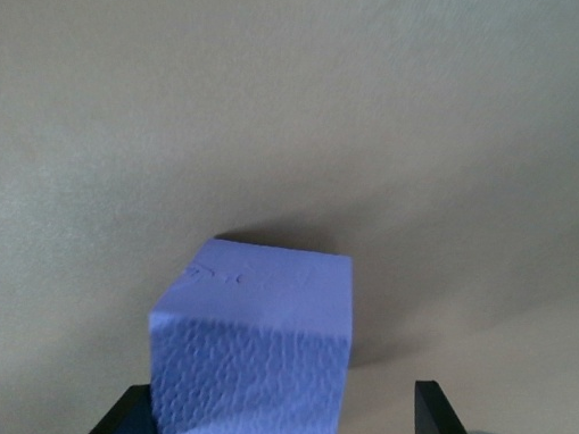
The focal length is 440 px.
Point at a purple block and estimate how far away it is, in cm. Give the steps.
Position in the image: (251, 325)
Endpoints: (151, 348), (344, 373)
Span in pixels = √((344 − 151)² + (373 − 348)²) = 195 px
Physical span ≈ 5.8 cm
Depth = focal length × physical span / span in pixels = 440 × 5.8 / 195 = 13.1 cm
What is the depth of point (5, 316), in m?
0.197
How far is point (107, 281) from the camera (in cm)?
19.0
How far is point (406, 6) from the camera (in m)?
0.158
